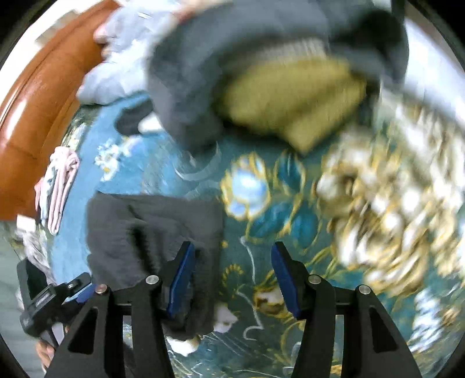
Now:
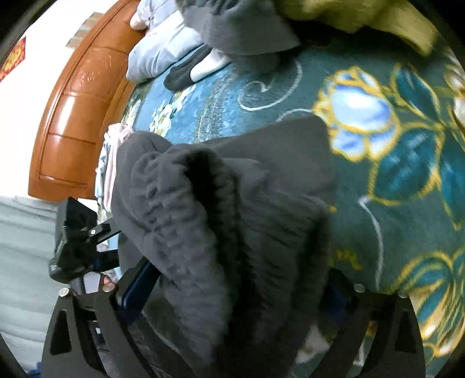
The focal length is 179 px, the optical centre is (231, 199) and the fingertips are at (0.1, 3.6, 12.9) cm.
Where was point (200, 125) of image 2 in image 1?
[144, 178]
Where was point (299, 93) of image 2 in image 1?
[214, 169]
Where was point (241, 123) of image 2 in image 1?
[175, 184]
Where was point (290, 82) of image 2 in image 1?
[210, 158]
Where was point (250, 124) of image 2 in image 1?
[180, 187]
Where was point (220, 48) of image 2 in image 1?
[169, 131]
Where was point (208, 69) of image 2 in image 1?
[153, 128]
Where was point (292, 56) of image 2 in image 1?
[215, 138]
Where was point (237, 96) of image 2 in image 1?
[173, 162]
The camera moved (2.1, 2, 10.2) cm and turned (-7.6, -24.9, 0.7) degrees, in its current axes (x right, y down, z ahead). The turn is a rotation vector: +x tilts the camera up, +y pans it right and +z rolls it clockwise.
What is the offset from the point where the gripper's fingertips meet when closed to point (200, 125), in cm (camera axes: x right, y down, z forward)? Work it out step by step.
Match in image 1: (144, 178)
Lens distortion: too large to triangulate
Depth by eye ≈ 22.6 cm
Right of the camera ≈ -4.2 cm
Down from the camera ≈ -10.0 cm
Offset = (right, down, depth) − fingertips = (-4.2, -10.0, 22.6) − (0.1, 3.6, 12.9) = (-4.3, -13.6, 9.7) cm
Between the fingers? no
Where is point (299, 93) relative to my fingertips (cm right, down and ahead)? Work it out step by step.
Match in image 1: (214, 169)
Lens distortion: too large to triangulate
Depth by eye ≈ 12.9 cm
Right of the camera ≈ 6.0 cm
Down from the camera ≈ -9.2 cm
Offset = (right, down, depth) − fingertips = (6.0, -9.2, 12.9) − (0.1, 3.6, 12.9) = (5.9, -12.8, 0.0) cm
Between the fingers? no
